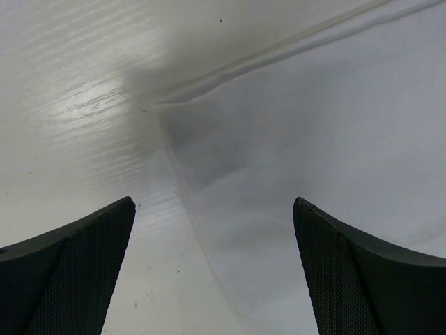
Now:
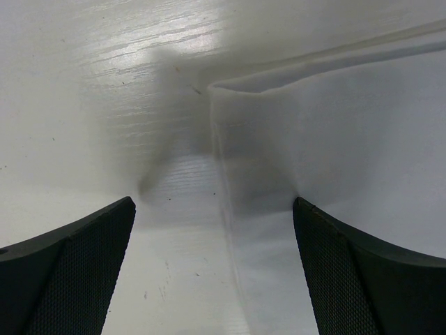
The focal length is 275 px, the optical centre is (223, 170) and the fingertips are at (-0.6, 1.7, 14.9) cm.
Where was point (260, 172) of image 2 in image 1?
[207, 165]
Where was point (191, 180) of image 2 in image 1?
[154, 184]
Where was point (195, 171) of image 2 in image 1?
[155, 174]
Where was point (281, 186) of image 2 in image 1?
[227, 176]
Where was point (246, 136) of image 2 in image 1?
[188, 137]
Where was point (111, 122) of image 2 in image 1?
[79, 147]
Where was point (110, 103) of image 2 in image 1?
[75, 133]
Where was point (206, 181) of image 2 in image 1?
[166, 182]
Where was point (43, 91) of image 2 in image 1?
[17, 133]
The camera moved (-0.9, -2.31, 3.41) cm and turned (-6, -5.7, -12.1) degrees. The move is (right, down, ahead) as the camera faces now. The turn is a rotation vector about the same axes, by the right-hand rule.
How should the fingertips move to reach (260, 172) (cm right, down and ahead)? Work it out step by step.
Match in image 1: (207, 165)
Lens distortion: small
Without the rotation = (207, 165) rotated by (6, 5.7, 12.1) degrees = (239, 136)
Shift in y = 136 - 172 = -36 px
Pixels from centre = 136 - 170 = -34 px
Depth = (focal length · move down - pixels from centre · move ahead) / shift = (275 · (-2.31) - (-34) · 3.41) / (-36) = (-635.25 - (-115.94)) / (-36) = -519.31 / (-36) = 14.4 cm
Right of the camera = (x - centre x) · depth / focal length = (260 - 223) · 14.4 / 275 = 1.9 cm
Down from the camera = (y - centre y) · depth / focal length = (172 - 170) · 14.4 / 275 = 0.1 cm
From the fingertips = (right, down, depth) - fingertips = (1.9, 0.1, 14.4) - (-0.6, 1.7, 14.9) = (2.5, -1.6, -0.5) cm
Is that point where the fingertips would close? maybe
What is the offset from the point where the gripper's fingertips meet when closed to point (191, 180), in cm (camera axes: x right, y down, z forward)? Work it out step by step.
Match in image 1: (154, 184)
Lens distortion: small
Without the rotation = (154, 184) rotated by (6, 5.7, 12.1) degrees = (184, 144)
Shift in y = 144 - 180 = -36 px
Pixels from centre = 144 - 170 = -26 px
Depth = (focal length · move down - pixels from centre · move ahead) / shift = (275 · (-2.31) - (-26) · 3.41) / (-36) = (-635.25 - (-88.66)) / (-36) = -546.59 / (-36) = 15.2 cm
Right of the camera = (x - centre x) · depth / focal length = (191 - 223) · 15.2 / 275 = -1.8 cm
Down from the camera = (y - centre y) · depth / focal length = (180 - 170) · 15.2 / 275 = 0.6 cm
From the fingertips = (right, down, depth) - fingertips = (-1.8, 0.6, 15.2) - (-0.6, 1.7, 14.9) = (-1.2, -1.1, 0.3) cm
Is that point where the fingertips would close? maybe
